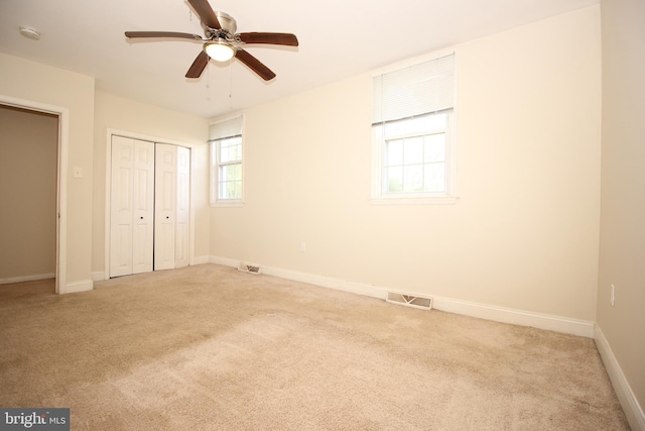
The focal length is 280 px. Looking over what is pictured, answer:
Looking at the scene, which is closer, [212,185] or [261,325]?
[261,325]

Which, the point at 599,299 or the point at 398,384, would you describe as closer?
the point at 398,384

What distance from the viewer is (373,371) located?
1.75 meters

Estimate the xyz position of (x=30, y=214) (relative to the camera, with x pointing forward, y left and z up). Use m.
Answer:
(4.16, 4.39, 0.02)

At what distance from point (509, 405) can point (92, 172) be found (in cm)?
481

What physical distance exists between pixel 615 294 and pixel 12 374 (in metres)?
3.73

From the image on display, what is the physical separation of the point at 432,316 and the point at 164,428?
2.31 meters

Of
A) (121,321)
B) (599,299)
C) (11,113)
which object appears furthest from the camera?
(11,113)

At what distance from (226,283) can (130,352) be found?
1.93 m

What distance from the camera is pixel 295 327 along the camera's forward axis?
2436mm

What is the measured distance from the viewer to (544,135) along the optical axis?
2393 millimetres

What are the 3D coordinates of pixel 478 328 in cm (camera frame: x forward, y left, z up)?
(242, -136, -99)

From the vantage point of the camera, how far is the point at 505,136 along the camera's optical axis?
2.57 meters

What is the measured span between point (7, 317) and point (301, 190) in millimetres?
3311

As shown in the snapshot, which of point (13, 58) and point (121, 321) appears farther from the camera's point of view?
point (13, 58)

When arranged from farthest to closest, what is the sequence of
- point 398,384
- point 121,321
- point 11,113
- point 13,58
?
point 11,113 → point 13,58 → point 121,321 → point 398,384

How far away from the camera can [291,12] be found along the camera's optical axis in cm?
239

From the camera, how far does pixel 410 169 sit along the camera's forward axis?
319cm

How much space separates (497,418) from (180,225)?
512 centimetres

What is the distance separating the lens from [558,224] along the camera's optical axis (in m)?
2.35

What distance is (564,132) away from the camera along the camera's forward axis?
2312 mm

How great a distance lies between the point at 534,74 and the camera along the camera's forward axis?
244 cm

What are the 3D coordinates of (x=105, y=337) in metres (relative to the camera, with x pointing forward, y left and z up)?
(2.21, 1.73, -0.97)
